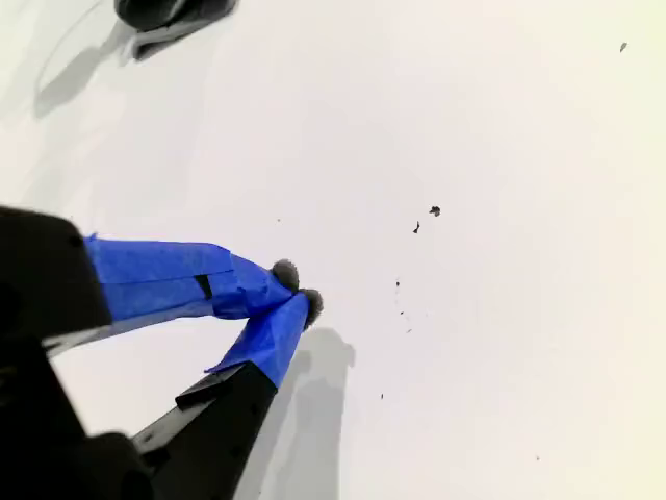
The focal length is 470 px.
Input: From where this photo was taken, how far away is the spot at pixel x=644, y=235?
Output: Estimated at 12.9cm.
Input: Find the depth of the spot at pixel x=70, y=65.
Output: I'd say 36.2cm.
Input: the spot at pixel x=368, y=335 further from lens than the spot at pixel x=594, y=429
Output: yes
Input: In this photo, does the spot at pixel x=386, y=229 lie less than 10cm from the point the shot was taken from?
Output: no
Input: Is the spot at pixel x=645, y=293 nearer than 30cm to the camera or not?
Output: yes
